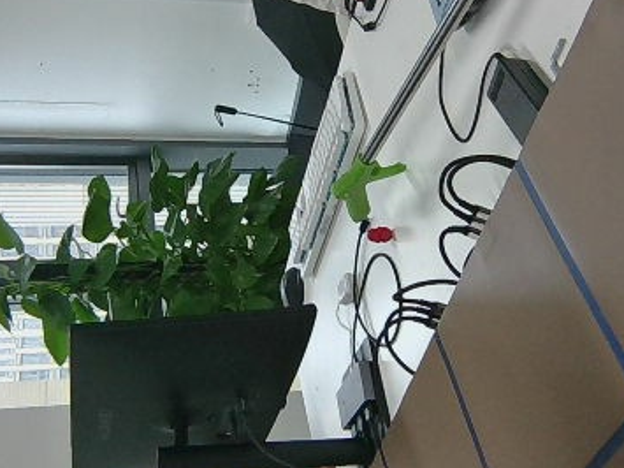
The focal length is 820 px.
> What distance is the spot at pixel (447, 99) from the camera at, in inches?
39.5
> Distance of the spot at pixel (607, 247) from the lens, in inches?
22.8
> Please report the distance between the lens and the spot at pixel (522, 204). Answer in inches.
27.1
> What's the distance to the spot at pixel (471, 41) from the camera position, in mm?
938
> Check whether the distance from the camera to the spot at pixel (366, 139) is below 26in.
No.
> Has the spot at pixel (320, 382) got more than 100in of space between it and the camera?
No.
